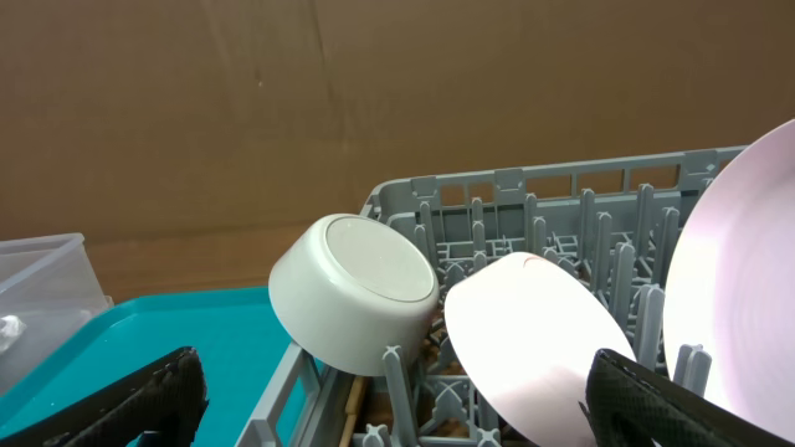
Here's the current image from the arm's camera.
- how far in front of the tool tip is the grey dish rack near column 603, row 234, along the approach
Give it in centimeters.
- 25.3 cm ahead.
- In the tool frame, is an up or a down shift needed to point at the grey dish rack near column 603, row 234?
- You'd move down.
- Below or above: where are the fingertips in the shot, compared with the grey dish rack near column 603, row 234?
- In the shot, the fingertips are below the grey dish rack near column 603, row 234.
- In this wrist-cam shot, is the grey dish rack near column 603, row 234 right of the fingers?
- Yes.
